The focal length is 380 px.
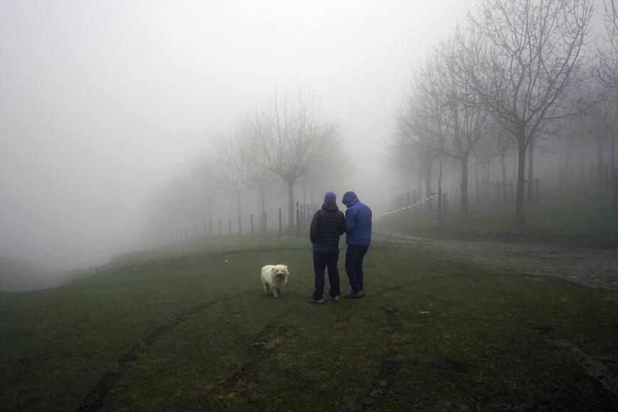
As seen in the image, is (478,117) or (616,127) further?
(616,127)

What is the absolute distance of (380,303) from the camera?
7.62m

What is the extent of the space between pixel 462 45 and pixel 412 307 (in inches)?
776

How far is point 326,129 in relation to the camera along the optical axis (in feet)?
121

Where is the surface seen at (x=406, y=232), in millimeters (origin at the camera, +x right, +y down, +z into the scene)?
(6742, 1828, 26289)

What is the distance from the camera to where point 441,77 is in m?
23.7

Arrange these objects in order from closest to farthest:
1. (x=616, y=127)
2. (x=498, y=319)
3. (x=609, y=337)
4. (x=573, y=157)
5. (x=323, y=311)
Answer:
(x=609, y=337) → (x=498, y=319) → (x=323, y=311) → (x=616, y=127) → (x=573, y=157)

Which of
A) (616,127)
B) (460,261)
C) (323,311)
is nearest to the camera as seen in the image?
(323,311)

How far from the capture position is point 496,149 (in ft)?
113

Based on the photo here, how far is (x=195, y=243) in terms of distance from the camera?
35586 mm

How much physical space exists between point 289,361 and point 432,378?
71.0 inches

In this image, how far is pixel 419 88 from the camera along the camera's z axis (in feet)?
89.6

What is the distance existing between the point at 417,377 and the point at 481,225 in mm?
18391

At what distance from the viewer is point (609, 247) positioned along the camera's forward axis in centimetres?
1314

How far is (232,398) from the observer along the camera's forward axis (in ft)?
13.3

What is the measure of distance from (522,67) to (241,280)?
1835 cm

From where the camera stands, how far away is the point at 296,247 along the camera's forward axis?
1833 cm

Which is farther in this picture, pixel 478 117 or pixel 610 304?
pixel 478 117

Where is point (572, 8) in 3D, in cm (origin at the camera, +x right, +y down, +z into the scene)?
(1196, -895, 1727)

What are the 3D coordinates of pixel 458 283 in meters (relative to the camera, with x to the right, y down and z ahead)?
(3.51, 1.83, 8.93)

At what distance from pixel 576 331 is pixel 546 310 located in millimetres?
1078

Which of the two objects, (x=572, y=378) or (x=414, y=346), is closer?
(x=572, y=378)

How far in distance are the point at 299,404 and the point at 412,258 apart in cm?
1003
